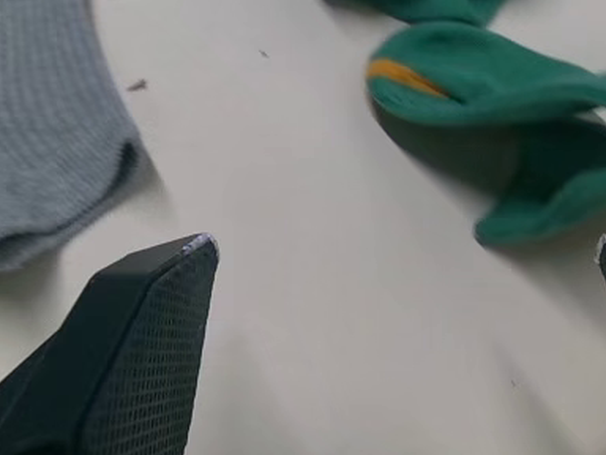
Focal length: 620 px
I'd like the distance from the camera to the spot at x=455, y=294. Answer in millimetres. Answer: 175 millimetres.
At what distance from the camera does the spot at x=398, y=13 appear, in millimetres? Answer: 235 millimetres.
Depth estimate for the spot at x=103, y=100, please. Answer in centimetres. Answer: 18.8 centimetres.
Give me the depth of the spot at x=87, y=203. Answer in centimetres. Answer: 17.0 centimetres.
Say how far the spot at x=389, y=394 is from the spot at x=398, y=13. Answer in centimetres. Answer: 14.9 centimetres.
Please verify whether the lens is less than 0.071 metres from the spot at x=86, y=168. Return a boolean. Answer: False
